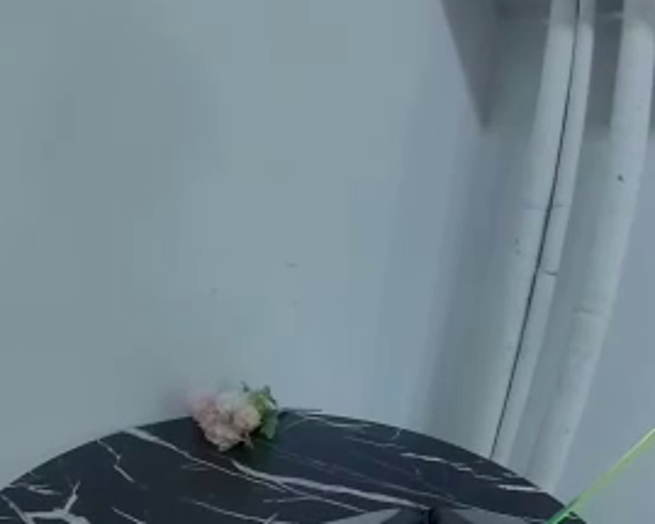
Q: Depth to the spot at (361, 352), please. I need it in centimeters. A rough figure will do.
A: 97 cm
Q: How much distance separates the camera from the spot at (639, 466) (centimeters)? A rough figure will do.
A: 69 cm
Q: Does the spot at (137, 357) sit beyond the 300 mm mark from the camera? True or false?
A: true
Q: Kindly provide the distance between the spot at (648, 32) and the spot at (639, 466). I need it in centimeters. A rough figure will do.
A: 122 cm
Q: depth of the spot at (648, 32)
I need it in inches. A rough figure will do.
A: 26 in
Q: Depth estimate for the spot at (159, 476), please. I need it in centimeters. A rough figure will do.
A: 48 cm
